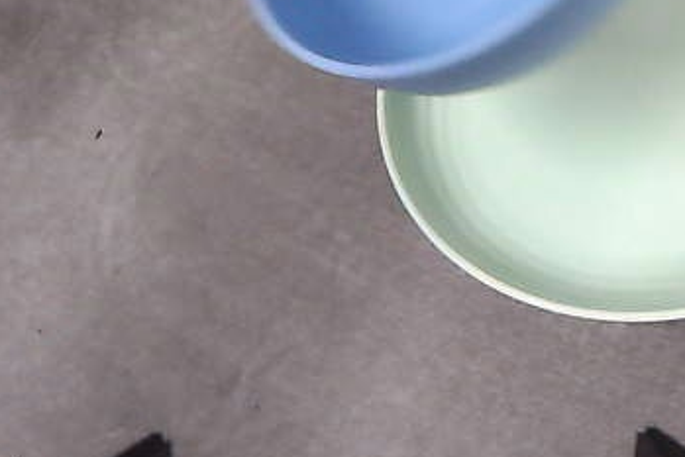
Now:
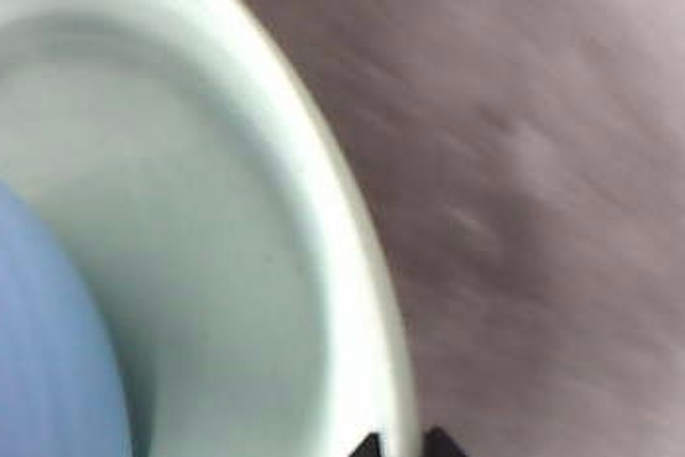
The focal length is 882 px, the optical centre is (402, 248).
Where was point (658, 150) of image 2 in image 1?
out of view
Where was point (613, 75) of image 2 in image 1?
out of view
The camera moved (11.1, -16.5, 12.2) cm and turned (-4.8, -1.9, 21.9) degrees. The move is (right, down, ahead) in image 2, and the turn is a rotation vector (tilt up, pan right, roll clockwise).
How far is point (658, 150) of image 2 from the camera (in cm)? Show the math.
In image 1: out of view, so can't triangulate
Depth by eye ≈ 17.4 cm
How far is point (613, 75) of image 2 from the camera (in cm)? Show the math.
In image 1: out of view, so can't triangulate
Depth by eye ≈ 18.0 cm
